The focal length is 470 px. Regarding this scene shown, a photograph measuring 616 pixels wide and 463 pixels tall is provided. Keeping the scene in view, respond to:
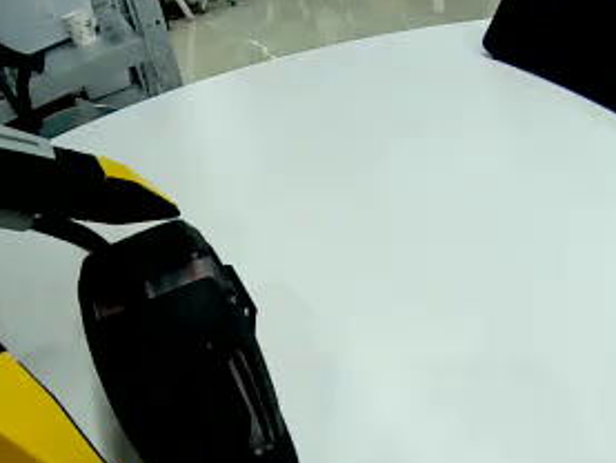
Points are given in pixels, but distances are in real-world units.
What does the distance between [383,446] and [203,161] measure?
9.39 inches

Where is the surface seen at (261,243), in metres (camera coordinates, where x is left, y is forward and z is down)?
(0.025, 0.254, 0.007)

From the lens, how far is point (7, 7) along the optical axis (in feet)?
2.640

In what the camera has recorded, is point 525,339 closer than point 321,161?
Yes

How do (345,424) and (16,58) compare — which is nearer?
(345,424)

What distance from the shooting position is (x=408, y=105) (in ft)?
1.217

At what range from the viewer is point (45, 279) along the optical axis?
0.819ft

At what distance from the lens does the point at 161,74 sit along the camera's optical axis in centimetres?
86.8

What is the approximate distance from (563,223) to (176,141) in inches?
11.25

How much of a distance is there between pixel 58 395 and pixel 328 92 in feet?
1.056

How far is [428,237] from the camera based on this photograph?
24.7 centimetres

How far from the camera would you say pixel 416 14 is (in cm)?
312.7

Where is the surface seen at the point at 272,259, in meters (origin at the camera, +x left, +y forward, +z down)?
(0.018, 0.244, 0.014)

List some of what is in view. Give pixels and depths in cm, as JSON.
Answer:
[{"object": "tape measure", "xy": [190, 381], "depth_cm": 11.1}]

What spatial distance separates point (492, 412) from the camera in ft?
0.545

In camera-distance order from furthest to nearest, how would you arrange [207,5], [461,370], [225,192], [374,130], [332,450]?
[207,5] → [374,130] → [225,192] → [461,370] → [332,450]

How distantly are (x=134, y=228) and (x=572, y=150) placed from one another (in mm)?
312

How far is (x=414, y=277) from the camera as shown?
22.5 cm
